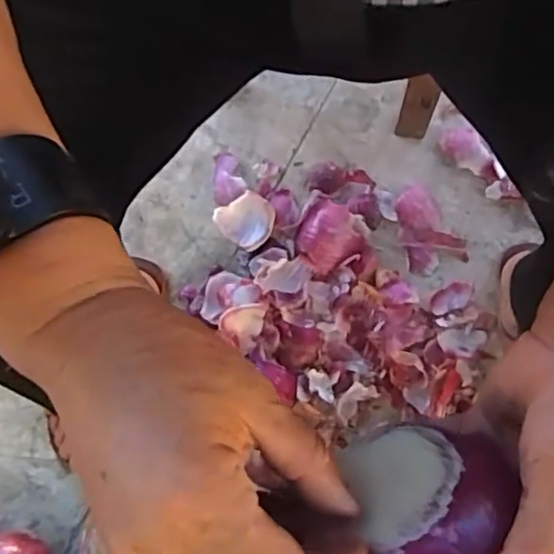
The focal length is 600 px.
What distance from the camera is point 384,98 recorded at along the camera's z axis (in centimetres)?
79.2

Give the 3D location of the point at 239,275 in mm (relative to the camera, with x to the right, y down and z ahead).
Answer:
(-45, 0, 752)

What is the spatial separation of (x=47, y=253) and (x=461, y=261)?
60.8cm

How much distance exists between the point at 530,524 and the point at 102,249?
17.7cm

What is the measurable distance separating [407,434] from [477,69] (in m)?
0.514

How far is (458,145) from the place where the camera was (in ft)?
2.486

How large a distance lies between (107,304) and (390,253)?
57.1 cm

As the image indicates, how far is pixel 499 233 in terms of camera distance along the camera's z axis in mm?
742

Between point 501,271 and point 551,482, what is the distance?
0.545m

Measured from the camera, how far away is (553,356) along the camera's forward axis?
22.5 centimetres

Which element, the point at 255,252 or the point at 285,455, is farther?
the point at 255,252

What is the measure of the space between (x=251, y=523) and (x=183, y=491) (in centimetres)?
2.2

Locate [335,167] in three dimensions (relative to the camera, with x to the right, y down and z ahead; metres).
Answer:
(0.077, -0.137, 0.773)

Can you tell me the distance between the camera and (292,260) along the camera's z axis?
731 millimetres

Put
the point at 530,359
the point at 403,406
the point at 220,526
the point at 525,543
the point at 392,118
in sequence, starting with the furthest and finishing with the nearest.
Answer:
1. the point at 392,118
2. the point at 403,406
3. the point at 530,359
4. the point at 525,543
5. the point at 220,526

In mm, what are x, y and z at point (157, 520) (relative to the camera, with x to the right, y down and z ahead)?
(-33, 69, 168)

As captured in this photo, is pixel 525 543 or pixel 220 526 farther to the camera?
pixel 525 543

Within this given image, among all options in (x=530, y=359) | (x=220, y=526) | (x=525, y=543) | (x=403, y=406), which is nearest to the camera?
(x=220, y=526)

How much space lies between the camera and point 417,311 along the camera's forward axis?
69.1 centimetres

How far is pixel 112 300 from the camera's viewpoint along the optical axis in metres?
0.212

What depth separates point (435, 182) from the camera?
756 millimetres

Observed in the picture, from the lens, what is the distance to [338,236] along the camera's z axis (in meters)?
0.712

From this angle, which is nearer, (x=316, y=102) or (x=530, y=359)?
(x=530, y=359)
